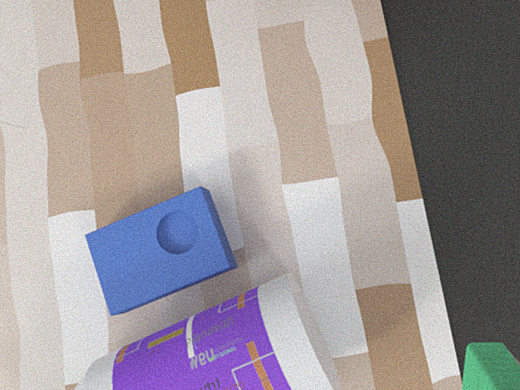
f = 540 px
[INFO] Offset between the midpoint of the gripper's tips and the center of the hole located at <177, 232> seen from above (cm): 7.5
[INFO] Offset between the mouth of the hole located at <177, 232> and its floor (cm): 0.4
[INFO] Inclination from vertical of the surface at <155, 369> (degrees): 59
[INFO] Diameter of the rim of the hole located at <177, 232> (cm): 2.2
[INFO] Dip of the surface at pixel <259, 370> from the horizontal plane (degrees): 4
